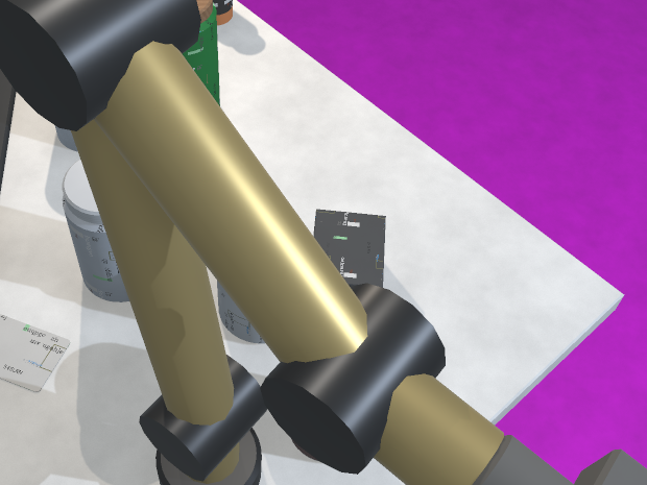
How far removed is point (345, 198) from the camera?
2.811ft

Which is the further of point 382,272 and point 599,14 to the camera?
point 599,14

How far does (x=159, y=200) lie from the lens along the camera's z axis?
0.37m

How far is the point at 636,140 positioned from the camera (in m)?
1.80

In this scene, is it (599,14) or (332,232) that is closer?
(332,232)

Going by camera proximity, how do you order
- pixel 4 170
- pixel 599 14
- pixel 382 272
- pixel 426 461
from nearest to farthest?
pixel 426 461 < pixel 382 272 < pixel 4 170 < pixel 599 14

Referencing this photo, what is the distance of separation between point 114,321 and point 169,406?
0.718 feet

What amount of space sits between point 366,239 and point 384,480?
0.667ft

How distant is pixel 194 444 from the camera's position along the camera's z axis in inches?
21.89

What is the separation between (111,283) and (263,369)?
15.1 cm

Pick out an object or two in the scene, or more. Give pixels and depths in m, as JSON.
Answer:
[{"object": "card", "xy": [10, 350], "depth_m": 0.729}]

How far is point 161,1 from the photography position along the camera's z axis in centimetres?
34.8

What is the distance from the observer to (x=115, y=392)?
71.3 centimetres

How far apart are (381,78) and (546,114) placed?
1.168 ft

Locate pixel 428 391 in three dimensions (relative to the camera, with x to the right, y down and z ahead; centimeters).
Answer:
(4.7, 6.8, 39.1)

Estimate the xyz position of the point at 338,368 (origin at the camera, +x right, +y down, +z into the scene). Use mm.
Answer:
(7, 56, 380)

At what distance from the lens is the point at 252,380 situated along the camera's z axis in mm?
586

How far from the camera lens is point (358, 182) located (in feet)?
2.86
